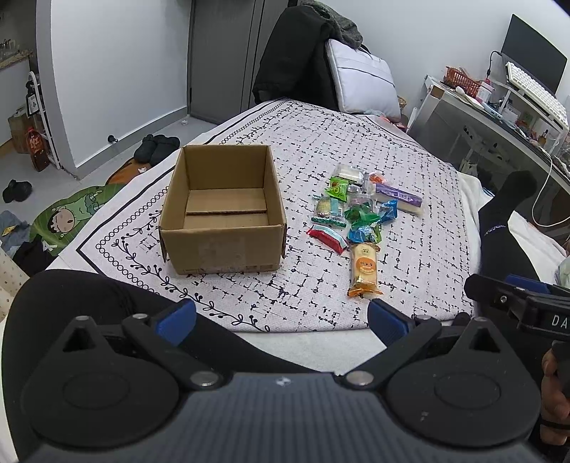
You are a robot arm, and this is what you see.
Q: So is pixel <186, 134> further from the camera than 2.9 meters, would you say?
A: no
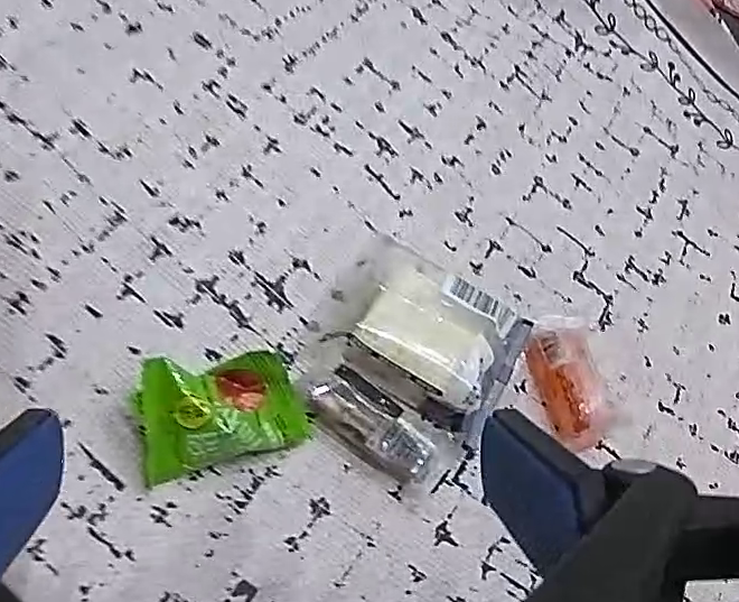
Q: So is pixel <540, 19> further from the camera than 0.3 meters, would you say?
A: yes
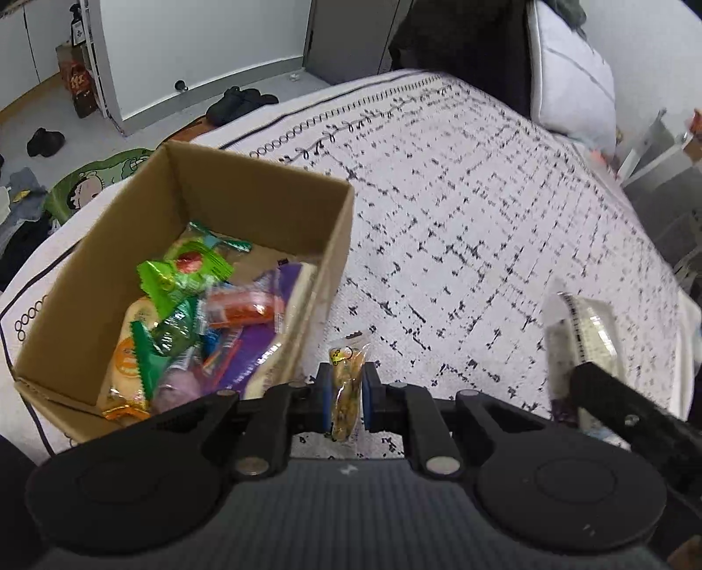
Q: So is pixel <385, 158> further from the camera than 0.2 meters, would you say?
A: yes
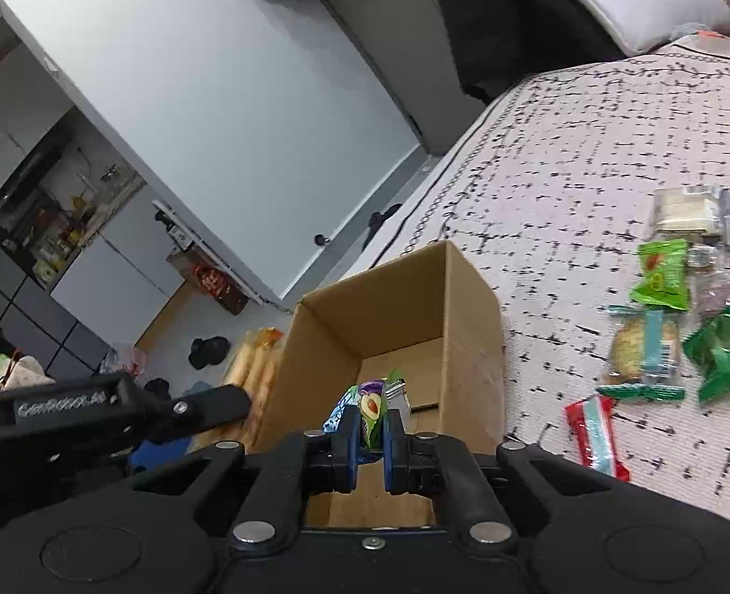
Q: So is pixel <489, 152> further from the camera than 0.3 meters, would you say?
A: yes
